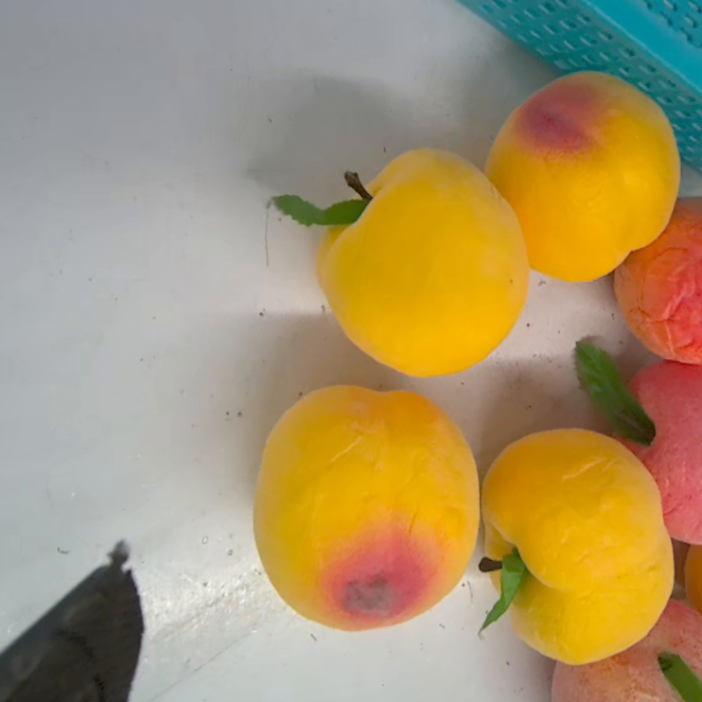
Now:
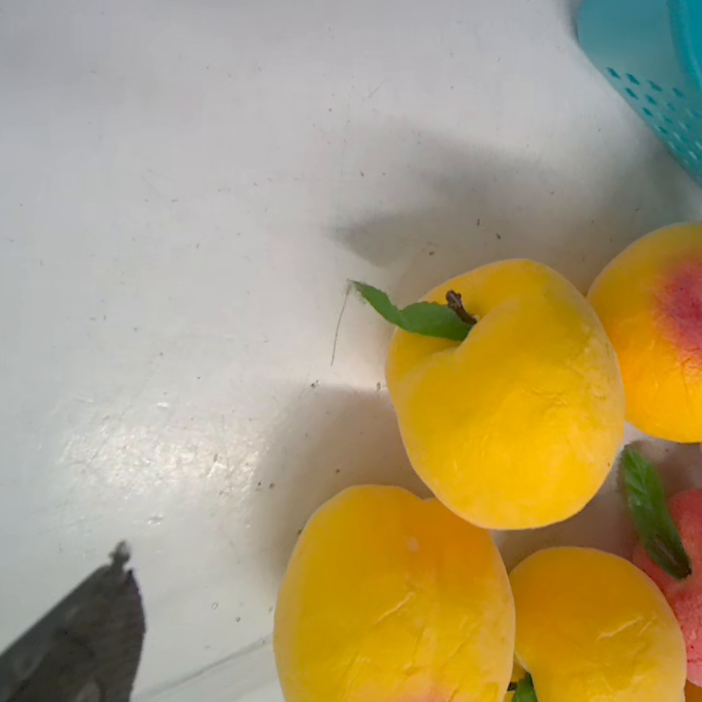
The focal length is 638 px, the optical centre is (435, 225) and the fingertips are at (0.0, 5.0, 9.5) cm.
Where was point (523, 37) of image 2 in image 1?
out of view
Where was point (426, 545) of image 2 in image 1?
[373, 407]
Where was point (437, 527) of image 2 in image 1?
[385, 398]
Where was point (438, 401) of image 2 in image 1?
[353, 269]
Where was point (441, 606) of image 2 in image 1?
[391, 446]
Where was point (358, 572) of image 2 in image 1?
[311, 432]
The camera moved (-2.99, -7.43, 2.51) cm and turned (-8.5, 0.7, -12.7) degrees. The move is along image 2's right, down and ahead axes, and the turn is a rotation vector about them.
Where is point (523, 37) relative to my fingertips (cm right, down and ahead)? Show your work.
In image 1: out of view, so can't triangulate
Depth by eye ≈ 23.6 cm
Right of the camera ≈ 3.3 cm
Down from the camera ≈ -6.5 cm
Offset = (right, down, depth) − fingertips = (3.3, -6.5, 23.6) − (0.0, 5.0, 9.5) = (3.3, -11.5, 14.1) cm
Between the fingers? no
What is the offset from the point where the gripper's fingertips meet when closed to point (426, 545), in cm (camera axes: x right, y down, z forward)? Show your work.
In image 1: (373, 407)
Lens distortion: small
With the camera's turn undone = (373, 407) rotated by (8.5, -0.7, 12.7) degrees = (340, 291)
Parallax in y = 291 − 545 = -254 px
Pixels from centre = 291 − 225 = 66 px
Depth = (focal length × move down − pixels from centre × move ahead) ÷ parallax = (638 × (-7.43) − 66 × 2.51) ÷ (-254) = (-4740.34 − 165.66) ÷ (-254) = -4906 ÷ (-254) = 19.3 cm
Right of the camera ≈ -0.3 cm
Down from the camera ≈ 9.1 cm
Offset = (right, down, depth) − fingertips = (-0.3, 9.1, 19.3) − (0.0, 5.0, 9.5) = (-0.3, 4.1, 9.8) cm
Between the fingers? no
